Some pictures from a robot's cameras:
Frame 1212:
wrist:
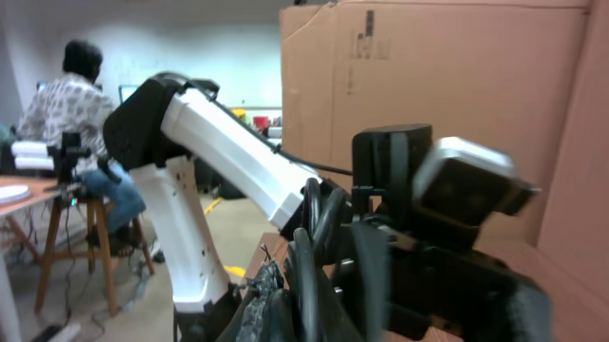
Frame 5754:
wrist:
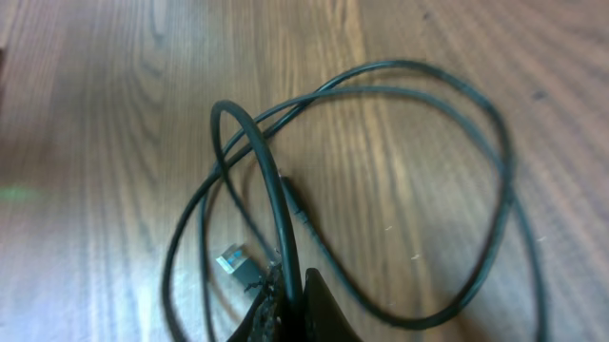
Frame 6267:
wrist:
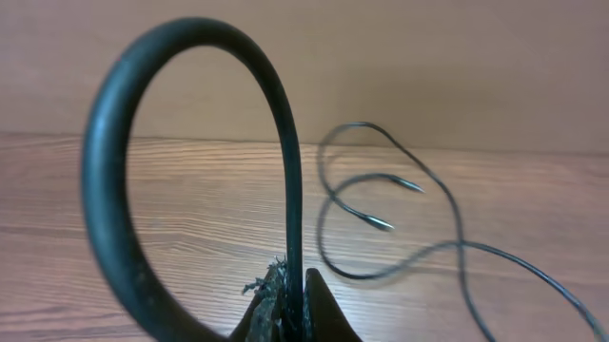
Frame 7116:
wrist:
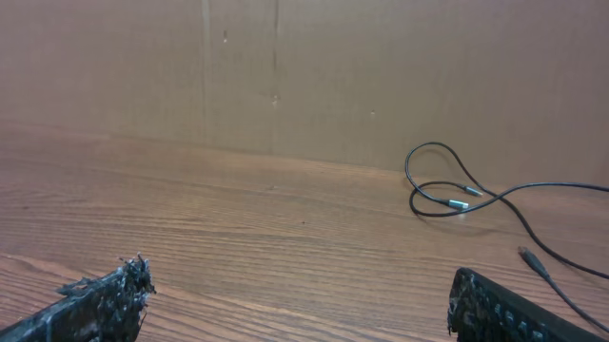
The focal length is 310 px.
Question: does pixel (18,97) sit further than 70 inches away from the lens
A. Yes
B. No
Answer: B

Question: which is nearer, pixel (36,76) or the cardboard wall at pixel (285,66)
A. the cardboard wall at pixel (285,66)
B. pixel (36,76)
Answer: A

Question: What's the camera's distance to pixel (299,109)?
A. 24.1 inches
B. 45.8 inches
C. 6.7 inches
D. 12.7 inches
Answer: A

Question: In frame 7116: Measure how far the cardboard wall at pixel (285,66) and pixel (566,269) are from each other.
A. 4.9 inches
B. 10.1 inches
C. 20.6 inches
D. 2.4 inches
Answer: C

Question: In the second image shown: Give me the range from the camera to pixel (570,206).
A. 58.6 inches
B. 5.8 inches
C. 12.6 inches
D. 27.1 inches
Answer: B

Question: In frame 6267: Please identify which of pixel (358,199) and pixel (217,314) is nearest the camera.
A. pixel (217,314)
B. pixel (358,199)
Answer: A

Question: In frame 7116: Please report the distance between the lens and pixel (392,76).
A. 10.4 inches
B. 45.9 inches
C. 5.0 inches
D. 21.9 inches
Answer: D

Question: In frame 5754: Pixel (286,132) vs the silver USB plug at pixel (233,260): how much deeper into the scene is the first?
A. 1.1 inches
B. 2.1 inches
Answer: A

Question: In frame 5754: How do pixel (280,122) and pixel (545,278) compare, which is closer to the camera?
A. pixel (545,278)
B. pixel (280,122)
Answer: A

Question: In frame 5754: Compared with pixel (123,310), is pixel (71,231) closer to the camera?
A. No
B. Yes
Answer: A

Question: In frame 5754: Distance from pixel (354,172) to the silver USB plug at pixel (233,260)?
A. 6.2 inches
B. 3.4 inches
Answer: B

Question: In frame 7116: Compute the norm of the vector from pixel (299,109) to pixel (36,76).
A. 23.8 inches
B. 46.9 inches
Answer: A

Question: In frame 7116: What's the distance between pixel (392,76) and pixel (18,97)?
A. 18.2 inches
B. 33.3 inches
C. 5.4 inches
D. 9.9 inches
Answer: B

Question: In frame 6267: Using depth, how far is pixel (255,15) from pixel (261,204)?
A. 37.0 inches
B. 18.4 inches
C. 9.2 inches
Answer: C

